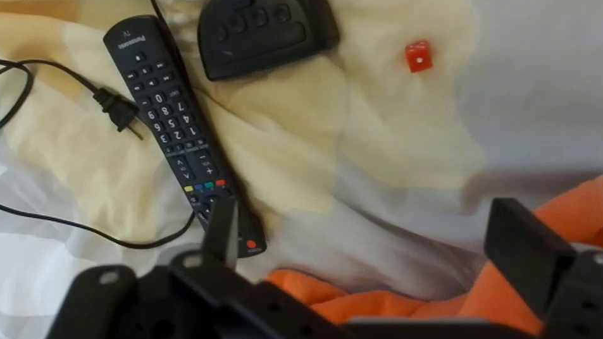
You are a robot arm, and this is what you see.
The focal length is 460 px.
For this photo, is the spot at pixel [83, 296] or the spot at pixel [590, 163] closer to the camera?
spot at pixel [83, 296]
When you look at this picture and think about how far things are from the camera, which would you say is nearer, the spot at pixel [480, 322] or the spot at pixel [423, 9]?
spot at pixel [480, 322]
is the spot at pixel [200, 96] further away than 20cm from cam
yes
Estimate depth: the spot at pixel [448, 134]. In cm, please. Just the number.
35
